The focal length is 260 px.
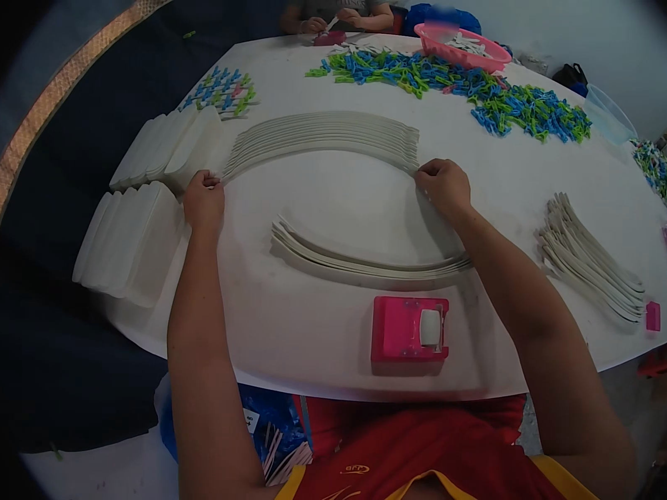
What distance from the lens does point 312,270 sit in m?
0.412

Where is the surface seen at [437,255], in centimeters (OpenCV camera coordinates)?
(17.5, 0.9, 40.8)

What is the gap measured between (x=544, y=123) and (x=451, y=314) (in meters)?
0.683

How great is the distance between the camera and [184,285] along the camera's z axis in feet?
1.087

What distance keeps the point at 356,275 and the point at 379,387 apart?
181mm

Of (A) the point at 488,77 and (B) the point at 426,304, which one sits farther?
(A) the point at 488,77

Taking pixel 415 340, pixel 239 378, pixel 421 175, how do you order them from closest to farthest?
pixel 415 340 < pixel 239 378 < pixel 421 175

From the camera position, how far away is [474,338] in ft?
1.141

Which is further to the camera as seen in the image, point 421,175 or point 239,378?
point 421,175

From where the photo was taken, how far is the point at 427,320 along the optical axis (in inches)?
13.36

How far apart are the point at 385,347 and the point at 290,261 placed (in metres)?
0.204

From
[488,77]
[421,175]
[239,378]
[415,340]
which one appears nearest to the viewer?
[415,340]

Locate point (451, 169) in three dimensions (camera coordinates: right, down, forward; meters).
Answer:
(0.196, -0.137, 0.382)

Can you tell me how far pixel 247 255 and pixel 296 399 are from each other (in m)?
0.330

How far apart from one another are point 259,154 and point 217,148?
143 millimetres

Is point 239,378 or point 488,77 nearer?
point 239,378

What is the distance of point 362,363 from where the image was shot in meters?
0.357

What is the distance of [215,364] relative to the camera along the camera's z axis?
0.265m

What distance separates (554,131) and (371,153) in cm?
63.3

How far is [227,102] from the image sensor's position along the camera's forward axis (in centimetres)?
59.1

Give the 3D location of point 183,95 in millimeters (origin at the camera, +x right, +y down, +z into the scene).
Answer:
(-544, -543, 663)

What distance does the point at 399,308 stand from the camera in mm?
349

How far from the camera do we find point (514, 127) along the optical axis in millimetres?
522
